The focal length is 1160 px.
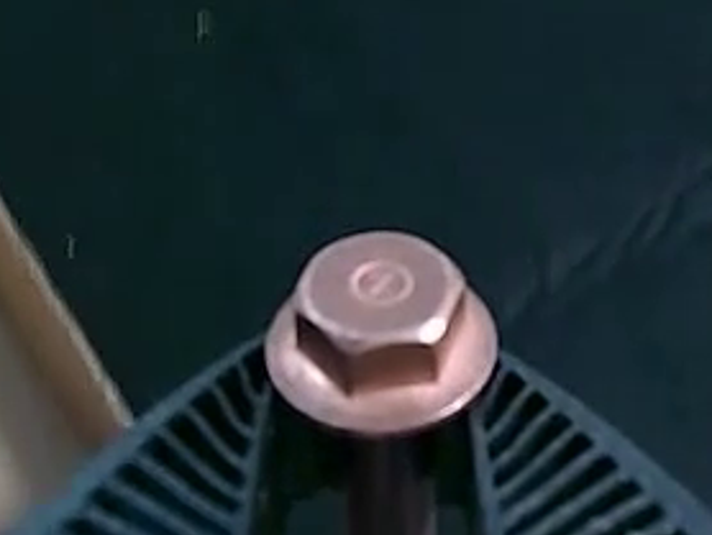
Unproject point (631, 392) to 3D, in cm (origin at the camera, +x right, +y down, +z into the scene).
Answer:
(7.6, 3.5, 32.1)

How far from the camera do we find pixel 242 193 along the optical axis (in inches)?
12.83

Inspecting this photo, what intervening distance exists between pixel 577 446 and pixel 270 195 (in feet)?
0.758

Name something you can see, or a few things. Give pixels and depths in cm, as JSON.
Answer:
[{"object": "bolt", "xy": [380, 321], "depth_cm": 10.7}]

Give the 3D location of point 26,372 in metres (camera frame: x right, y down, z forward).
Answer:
(-0.076, 0.024, 0.283)

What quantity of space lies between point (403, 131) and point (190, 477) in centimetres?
25.2

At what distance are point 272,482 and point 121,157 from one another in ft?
0.745

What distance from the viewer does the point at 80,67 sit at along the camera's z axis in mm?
334

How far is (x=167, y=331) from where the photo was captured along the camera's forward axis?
11.89 inches

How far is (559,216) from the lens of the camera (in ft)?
1.127

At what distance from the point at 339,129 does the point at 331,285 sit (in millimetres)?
236

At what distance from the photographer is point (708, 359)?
33.1 cm

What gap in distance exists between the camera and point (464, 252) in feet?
1.084

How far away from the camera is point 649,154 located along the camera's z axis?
0.363m

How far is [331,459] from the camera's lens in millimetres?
115

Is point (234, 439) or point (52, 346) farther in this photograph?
point (52, 346)

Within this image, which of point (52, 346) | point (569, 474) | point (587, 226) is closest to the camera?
point (569, 474)
